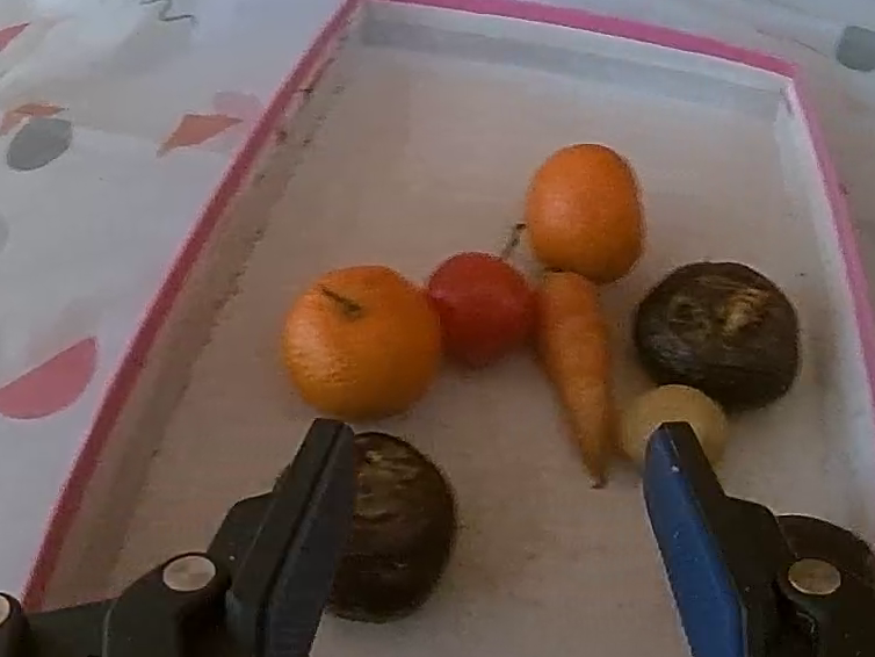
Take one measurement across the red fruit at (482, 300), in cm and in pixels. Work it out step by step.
Actual span ≈ 2.9 cm
Opposite edges: (467, 252), (500, 357)
Apparent span = √((500 - 467)² + (357 - 252)²) = 110 px
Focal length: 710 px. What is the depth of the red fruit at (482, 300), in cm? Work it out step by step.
Depth = focal length · actual span / apparent span = 710 · 2.9 / 110 = 18.7 cm
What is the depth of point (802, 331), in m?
0.213
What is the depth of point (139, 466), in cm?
15.6
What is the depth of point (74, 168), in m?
0.232
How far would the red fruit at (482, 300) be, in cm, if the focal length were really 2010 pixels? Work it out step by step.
Depth = focal length · actual span / apparent span = 2010 · 2.9 / 110 = 53.0 cm
